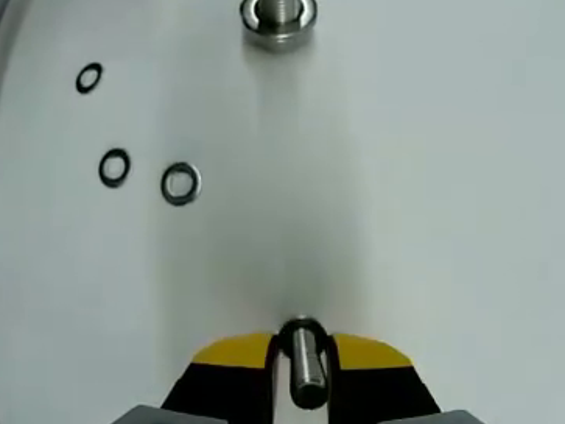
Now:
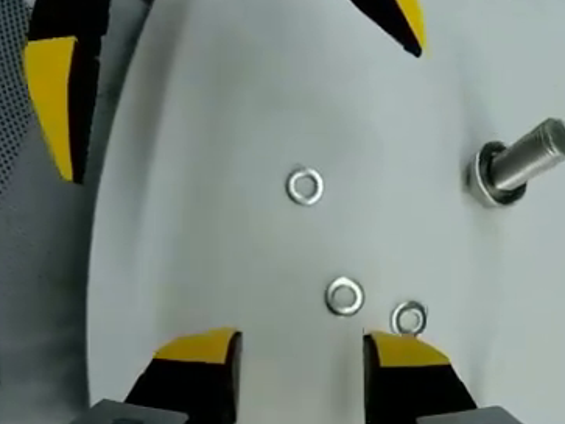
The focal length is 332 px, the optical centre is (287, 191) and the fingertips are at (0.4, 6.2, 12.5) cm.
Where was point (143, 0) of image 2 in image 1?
out of view
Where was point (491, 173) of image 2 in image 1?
[262, 16]
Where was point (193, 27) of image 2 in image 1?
out of view
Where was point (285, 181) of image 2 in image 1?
[77, 78]
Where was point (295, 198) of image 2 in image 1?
[83, 89]
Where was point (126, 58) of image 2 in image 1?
out of view
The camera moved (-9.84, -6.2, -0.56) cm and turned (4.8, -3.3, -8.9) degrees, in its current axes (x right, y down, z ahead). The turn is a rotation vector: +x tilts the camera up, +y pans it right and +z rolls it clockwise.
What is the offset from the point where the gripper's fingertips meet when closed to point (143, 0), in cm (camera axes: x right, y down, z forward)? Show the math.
Same point in image 1: out of view, so can't triangulate
Depth by eye ≈ 21.4 cm
Right of the camera ≈ -11.5 cm
Down from the camera ≈ -15.2 cm
From the fingertips = (right, down, depth) - fingertips = (-11.5, -15.2, 21.4) - (0.4, 6.2, 12.5) = (-11.9, -21.4, 8.9) cm
Between the fingers? no
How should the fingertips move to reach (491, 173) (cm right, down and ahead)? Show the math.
Same point in image 1: (262, 16)
Lens distortion: too large to triangulate
Depth by eye ≈ 15.1 cm
Right of the camera ≈ 10.7 cm
Down from the camera ≈ -0.9 cm
From the fingertips = (right, down, depth) - fingertips = (10.7, -0.9, 15.1) - (0.4, 6.2, 12.5) = (10.3, -7.1, 2.6) cm
Between the fingers? no
